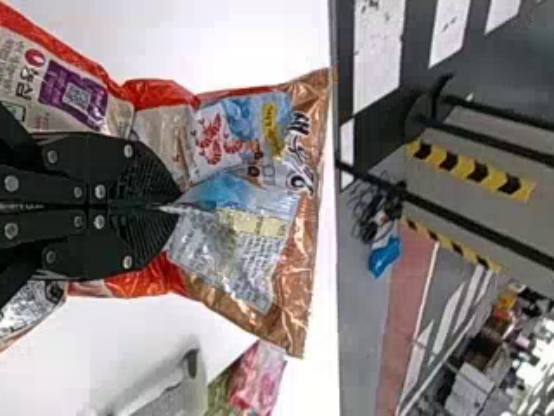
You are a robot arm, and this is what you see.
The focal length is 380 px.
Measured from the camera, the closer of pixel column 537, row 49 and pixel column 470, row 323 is pixel column 537, row 49.
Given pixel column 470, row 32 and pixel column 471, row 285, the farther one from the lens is pixel column 471, row 285.
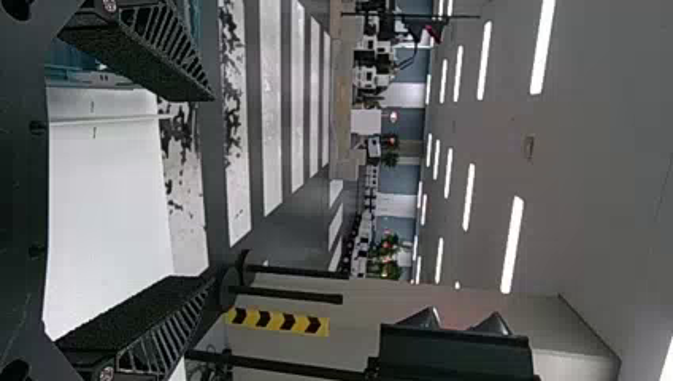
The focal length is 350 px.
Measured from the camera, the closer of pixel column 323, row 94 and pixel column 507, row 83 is pixel column 507, row 83.
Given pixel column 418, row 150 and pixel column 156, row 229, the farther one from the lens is pixel column 418, row 150.
